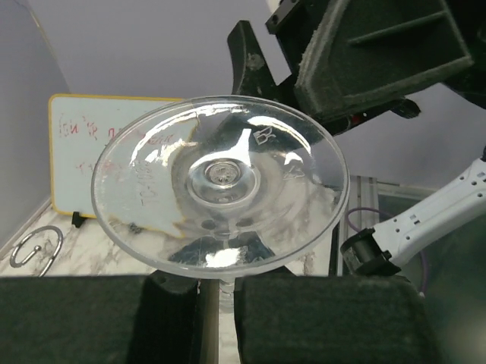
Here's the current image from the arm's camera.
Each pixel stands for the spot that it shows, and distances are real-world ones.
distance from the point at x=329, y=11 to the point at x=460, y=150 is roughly 720mm
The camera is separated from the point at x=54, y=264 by 636mm.
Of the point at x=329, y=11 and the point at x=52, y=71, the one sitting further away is the point at x=52, y=71.
